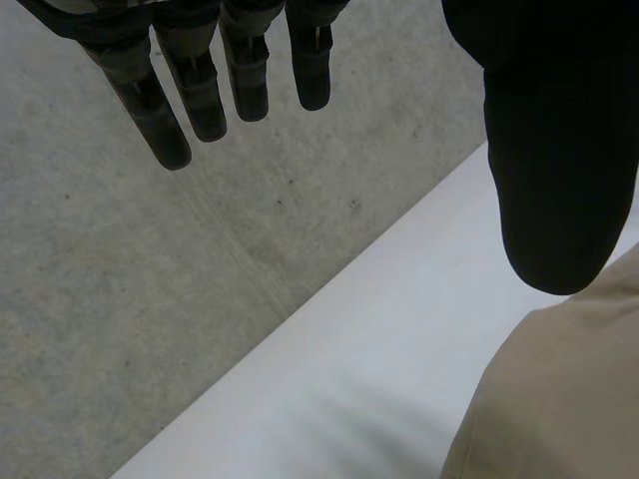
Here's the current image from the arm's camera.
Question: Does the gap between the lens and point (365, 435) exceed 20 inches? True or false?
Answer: False.

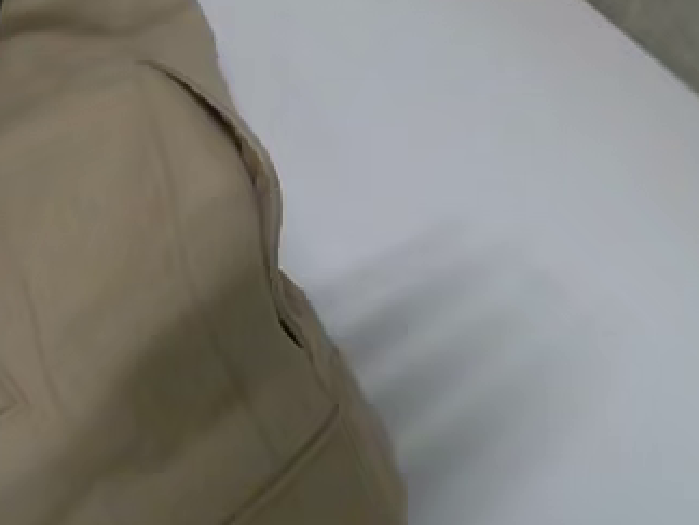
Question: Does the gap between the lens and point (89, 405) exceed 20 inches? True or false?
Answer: False.

